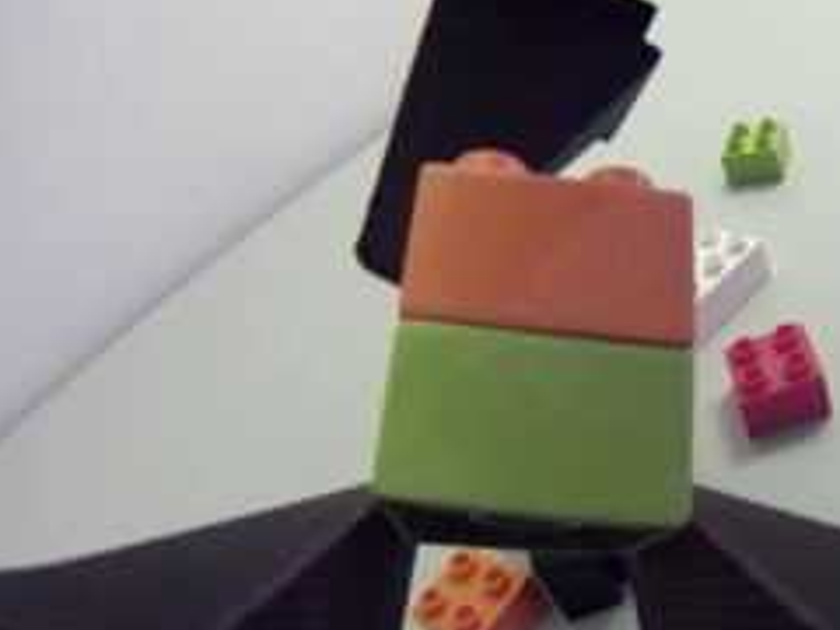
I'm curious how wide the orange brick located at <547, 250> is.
1.8 cm.
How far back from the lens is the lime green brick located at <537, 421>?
8.3 cm.
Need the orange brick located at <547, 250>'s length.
3.2 cm.
